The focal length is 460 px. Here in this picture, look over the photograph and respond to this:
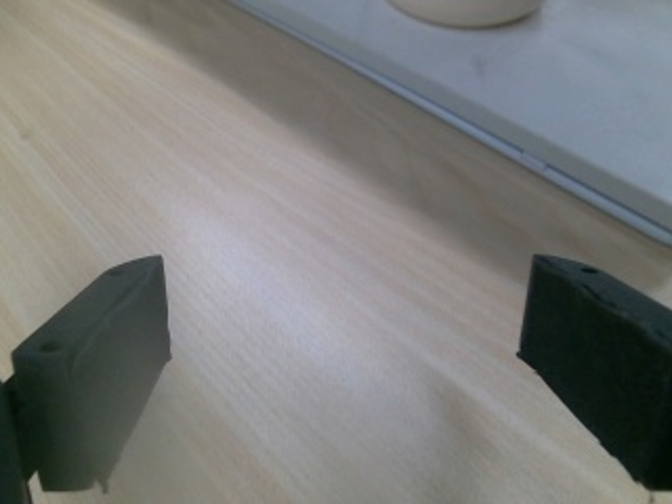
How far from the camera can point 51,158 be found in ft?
0.596

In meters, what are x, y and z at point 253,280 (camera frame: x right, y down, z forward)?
(-0.028, 0.009, 0.151)

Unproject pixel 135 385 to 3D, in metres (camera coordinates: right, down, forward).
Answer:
(-0.037, 0.025, 0.081)

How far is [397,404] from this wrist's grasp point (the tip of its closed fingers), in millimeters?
43

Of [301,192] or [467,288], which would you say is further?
[301,192]

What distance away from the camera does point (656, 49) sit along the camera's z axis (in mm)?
198

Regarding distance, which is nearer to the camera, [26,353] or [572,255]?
[26,353]

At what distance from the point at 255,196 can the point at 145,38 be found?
5.03 inches

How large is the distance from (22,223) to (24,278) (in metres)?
0.026

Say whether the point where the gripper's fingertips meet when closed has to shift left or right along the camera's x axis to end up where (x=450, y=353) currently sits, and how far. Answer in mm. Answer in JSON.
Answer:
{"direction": "right", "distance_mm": 33}

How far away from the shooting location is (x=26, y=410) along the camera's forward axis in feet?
0.200

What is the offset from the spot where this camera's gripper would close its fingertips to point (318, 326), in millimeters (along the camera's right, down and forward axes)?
(-7, 17, 30)

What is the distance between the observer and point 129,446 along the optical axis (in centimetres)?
12.1

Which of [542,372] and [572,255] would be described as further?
[572,255]

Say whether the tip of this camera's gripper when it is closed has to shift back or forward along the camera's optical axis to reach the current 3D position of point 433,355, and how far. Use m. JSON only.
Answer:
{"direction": "forward", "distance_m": 0.025}

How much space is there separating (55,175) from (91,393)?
0.473 feet

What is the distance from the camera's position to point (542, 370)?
9.7cm

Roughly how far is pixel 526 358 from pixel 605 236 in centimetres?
8.1

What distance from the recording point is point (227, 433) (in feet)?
0.406

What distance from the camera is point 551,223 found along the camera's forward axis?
16.6 cm

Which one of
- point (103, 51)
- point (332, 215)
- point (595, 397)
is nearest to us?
point (595, 397)

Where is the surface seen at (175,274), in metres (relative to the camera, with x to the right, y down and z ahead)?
(-0.055, 0.007, 0.152)

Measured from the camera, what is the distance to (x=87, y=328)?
6.8 centimetres

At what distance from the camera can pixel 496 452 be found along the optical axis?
12.4 centimetres

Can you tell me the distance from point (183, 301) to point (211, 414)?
3.8 cm

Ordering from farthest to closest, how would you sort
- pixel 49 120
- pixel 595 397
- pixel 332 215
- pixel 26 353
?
pixel 49 120, pixel 332 215, pixel 595 397, pixel 26 353

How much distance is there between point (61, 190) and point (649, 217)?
8.36 inches
